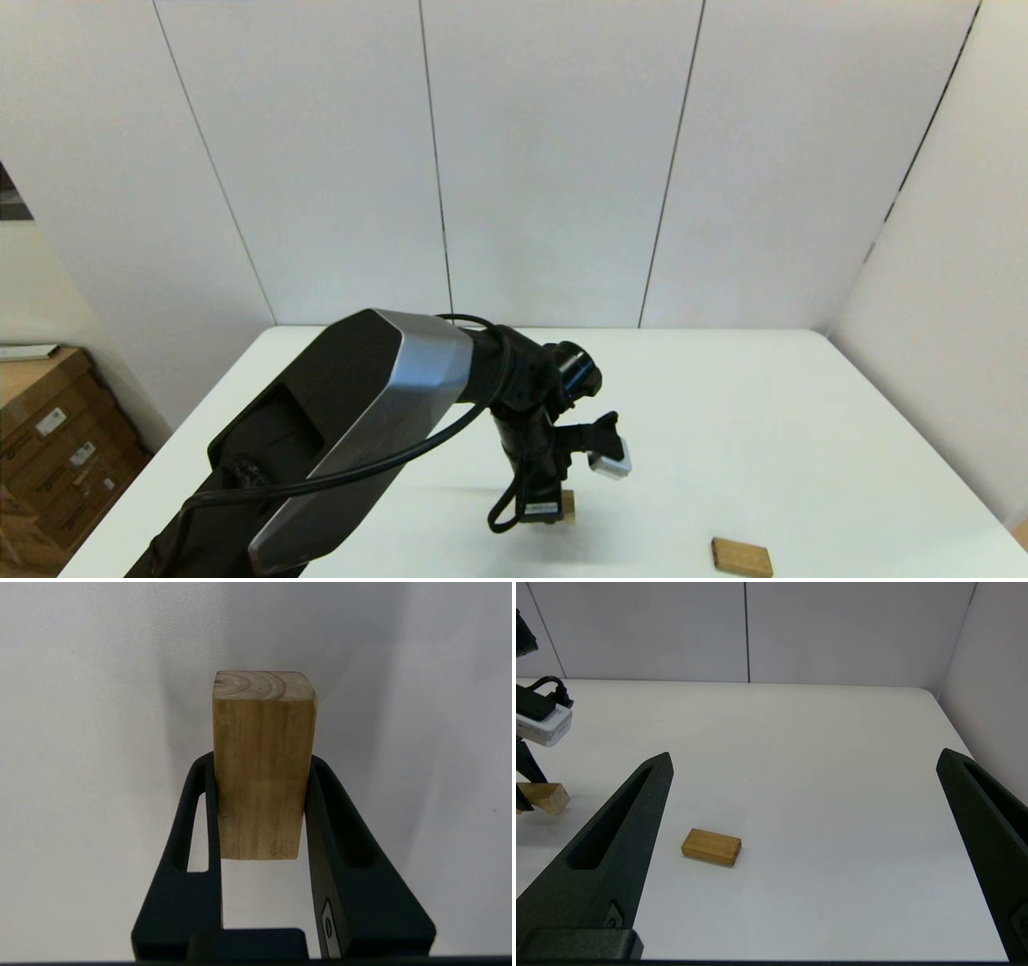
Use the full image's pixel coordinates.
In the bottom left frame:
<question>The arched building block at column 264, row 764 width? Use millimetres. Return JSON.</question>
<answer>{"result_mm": 28}</answer>
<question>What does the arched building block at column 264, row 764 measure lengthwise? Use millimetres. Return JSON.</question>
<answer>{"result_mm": 63}</answer>
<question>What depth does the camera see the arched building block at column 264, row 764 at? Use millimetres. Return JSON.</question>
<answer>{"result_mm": 102}</answer>
